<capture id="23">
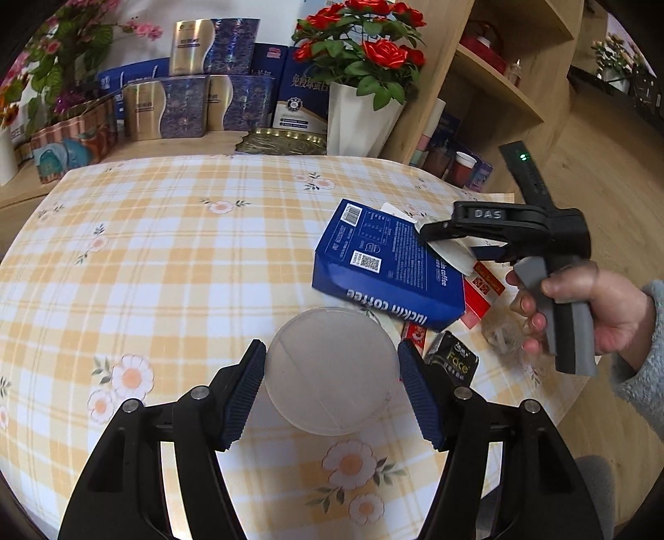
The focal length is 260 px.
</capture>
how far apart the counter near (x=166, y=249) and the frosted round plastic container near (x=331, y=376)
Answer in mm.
They're about 221 millimetres apart.

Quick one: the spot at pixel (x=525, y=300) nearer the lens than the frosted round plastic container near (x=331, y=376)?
no

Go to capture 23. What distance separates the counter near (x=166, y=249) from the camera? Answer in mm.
The counter near (x=166, y=249) sits about 228 millimetres away.

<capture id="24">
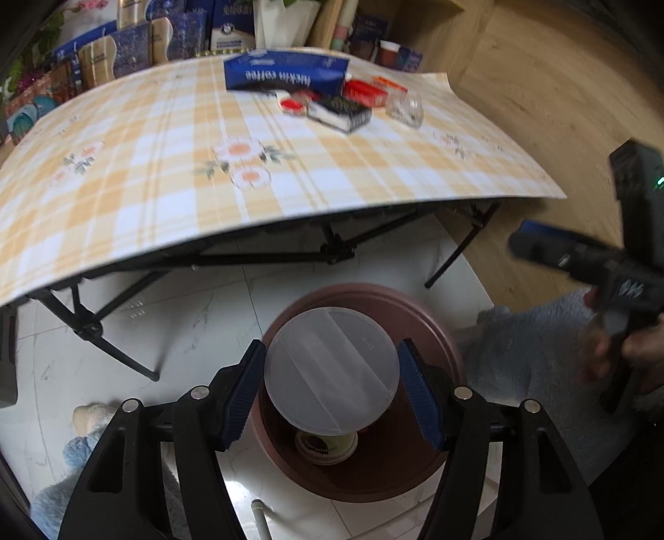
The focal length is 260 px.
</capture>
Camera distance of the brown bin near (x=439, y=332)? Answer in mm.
Close to 306 millimetres.

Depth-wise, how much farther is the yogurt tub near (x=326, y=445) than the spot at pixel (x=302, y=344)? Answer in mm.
That's about 175 millimetres.

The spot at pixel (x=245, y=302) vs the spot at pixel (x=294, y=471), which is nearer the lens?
Closer: the spot at pixel (x=294, y=471)

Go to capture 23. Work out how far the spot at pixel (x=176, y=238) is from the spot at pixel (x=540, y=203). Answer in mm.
Close to 359 millimetres.

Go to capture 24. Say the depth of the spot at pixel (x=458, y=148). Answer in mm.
Its depth is about 282 millimetres.

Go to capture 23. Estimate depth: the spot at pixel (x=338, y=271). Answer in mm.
217 millimetres.

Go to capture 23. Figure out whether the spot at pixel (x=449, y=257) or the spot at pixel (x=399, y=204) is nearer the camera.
the spot at pixel (x=449, y=257)

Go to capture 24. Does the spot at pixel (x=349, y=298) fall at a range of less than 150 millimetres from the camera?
no

